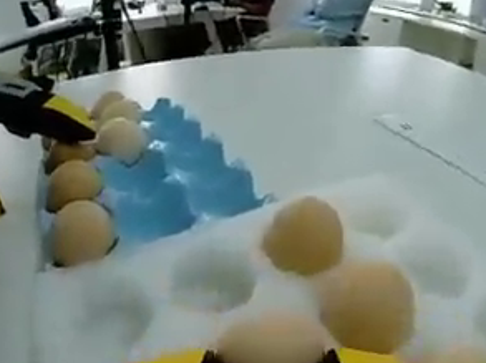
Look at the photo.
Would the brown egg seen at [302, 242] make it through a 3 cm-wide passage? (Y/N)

N

